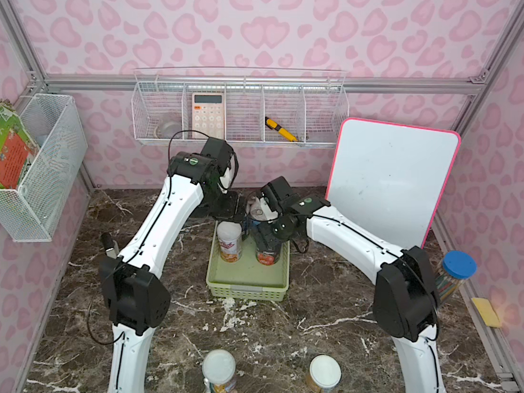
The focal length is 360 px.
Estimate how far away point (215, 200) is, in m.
0.747
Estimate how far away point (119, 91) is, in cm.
100.9
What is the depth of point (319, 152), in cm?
118.3
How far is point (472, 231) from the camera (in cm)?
106.5
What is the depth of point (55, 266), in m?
1.074
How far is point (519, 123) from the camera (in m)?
0.883
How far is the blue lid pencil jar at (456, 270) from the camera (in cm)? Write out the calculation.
Physical size: about 8.8 cm
Endpoints: (448, 287), (465, 252)
Size in the image = sqrt((465 - 448)^2 + (287 - 252)^2) = 39 px
Depth = focal length * physical size / size in the image = 360 * 8.8 / 39 = 81.2 cm
